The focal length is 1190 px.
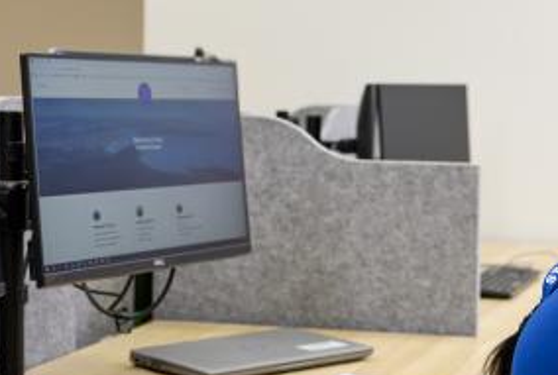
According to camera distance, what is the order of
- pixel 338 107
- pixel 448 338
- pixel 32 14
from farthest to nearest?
pixel 32 14
pixel 338 107
pixel 448 338

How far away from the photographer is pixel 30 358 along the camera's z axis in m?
1.67

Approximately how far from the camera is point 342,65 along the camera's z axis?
3109 mm

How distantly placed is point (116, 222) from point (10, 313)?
0.62 ft

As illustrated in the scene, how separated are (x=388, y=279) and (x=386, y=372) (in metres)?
0.28

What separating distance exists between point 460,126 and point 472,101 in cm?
24

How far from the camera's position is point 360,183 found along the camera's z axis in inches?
72.7

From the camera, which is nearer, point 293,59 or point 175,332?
point 175,332

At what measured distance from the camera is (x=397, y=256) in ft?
6.03

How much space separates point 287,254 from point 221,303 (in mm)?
138

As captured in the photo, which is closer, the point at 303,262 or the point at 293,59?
the point at 303,262

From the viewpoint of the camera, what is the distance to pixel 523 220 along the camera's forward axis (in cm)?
301

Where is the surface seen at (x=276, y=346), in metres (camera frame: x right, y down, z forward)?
(0.00, 0.22, 1.67)

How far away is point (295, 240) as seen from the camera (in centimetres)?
188

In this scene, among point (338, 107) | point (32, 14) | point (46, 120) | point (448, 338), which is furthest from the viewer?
point (32, 14)

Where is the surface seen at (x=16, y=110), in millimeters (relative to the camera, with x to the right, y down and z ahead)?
(-337, -99, 1545)

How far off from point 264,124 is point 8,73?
8.24 feet

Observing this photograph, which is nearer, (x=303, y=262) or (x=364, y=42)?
(x=303, y=262)

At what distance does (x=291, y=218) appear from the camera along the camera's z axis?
1.88m

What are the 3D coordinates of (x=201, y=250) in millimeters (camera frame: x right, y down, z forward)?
(-107, 87, 1659)

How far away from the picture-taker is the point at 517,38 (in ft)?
9.77

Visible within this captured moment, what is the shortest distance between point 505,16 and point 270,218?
1.34 m

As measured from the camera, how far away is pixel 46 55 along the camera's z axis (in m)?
1.41
